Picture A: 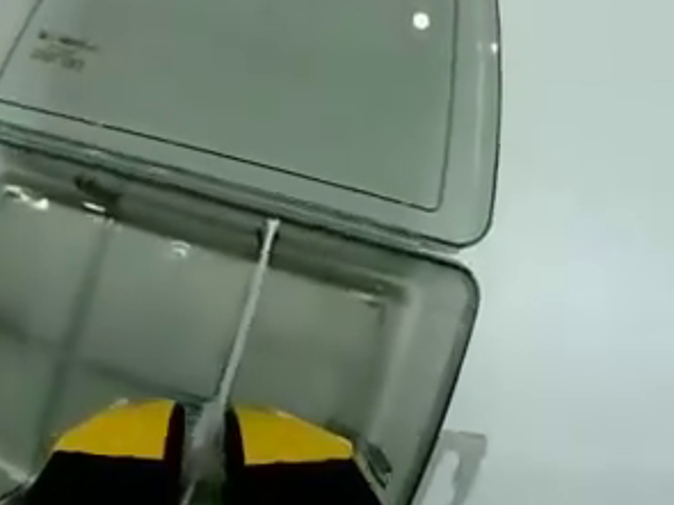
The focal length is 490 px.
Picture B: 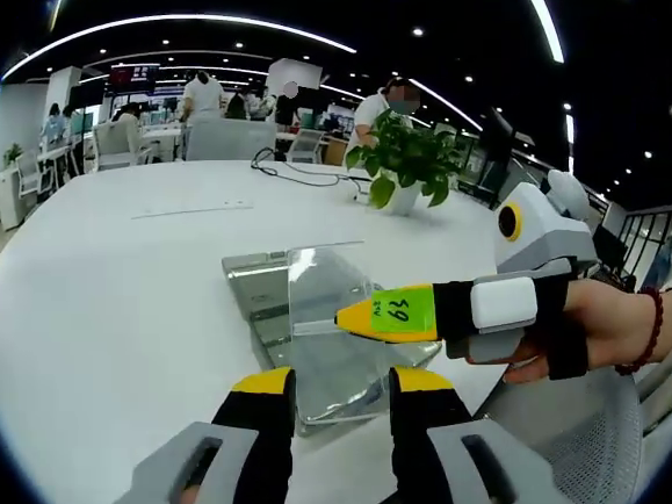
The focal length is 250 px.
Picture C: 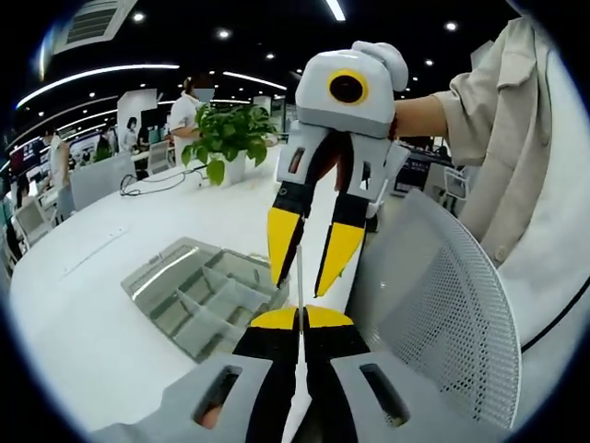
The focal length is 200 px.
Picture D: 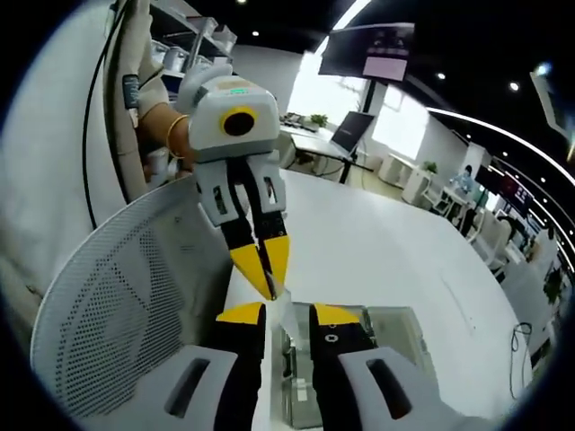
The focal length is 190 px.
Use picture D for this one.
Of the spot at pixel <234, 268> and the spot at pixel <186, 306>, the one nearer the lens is the spot at pixel <186, 306>.
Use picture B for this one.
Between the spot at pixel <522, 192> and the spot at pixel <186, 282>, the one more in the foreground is the spot at pixel <522, 192>.
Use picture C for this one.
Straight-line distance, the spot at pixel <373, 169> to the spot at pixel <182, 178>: 0.913 m.
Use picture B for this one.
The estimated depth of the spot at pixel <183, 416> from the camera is 0.137 m.
